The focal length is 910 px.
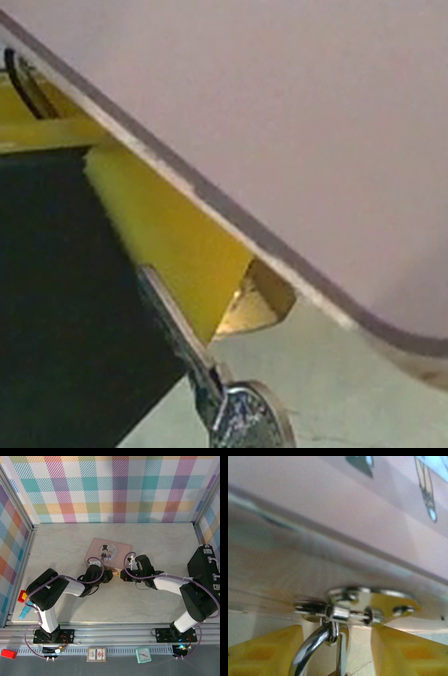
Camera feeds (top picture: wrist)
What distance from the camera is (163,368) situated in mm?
135

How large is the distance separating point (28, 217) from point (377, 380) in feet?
0.26

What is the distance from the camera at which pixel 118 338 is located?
0.13 m

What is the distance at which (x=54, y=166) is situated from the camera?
4.78 inches

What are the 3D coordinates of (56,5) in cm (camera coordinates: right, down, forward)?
(-1.9, -2.5, 10.3)

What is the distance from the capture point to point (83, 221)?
125 mm

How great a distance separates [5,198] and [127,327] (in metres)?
0.03

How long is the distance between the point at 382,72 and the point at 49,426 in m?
0.08

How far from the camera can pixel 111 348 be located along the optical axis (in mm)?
131

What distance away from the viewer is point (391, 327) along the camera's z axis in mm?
68

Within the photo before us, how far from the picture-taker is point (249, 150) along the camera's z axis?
79 mm

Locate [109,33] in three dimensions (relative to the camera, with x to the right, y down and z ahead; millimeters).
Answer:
(-12, -20, 95)

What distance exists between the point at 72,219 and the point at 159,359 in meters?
0.03

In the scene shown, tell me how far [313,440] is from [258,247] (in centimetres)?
10.9

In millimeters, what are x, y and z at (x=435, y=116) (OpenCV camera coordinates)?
(16, -8, 67)

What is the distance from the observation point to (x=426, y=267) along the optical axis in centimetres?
6.6

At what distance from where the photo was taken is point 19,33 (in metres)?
0.11

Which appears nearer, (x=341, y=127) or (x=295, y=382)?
(x=341, y=127)
